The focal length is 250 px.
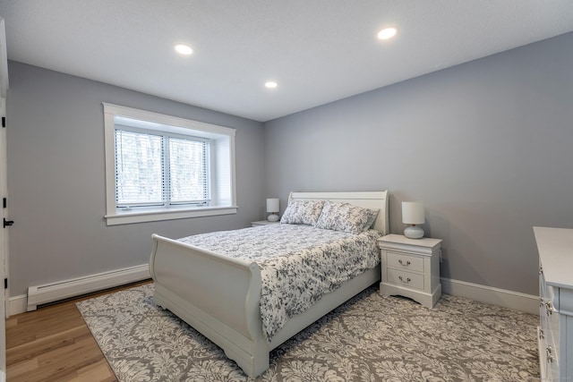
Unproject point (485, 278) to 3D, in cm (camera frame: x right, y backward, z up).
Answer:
(206, -259, -91)

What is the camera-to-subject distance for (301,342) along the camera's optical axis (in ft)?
6.42

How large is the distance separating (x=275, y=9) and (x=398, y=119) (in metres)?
2.02

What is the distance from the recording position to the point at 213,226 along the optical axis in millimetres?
4113

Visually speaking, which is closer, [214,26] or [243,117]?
[214,26]

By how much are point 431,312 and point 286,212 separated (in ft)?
7.20

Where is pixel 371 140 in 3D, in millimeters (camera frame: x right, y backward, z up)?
(1140, -3381, 688)

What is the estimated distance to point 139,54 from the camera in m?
2.39

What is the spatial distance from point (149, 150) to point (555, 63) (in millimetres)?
4743

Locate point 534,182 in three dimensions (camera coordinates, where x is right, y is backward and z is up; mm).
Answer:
(2300, -2322, 75)

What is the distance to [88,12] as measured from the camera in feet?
6.07

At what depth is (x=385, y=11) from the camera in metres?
1.86

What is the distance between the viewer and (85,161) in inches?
114

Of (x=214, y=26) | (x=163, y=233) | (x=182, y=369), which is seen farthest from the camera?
(x=163, y=233)

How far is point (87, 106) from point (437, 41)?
3746mm

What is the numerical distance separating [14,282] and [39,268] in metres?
0.20

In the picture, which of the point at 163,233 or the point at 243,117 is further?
the point at 243,117

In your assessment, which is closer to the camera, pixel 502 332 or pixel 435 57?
pixel 502 332

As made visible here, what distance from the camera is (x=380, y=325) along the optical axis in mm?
2176

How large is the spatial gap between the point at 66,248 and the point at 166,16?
2626 mm

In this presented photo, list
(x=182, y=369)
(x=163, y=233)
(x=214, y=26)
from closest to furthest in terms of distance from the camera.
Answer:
(x=182, y=369)
(x=214, y=26)
(x=163, y=233)

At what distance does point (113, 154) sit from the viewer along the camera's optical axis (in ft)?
10.1

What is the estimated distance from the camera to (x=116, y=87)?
10.2ft
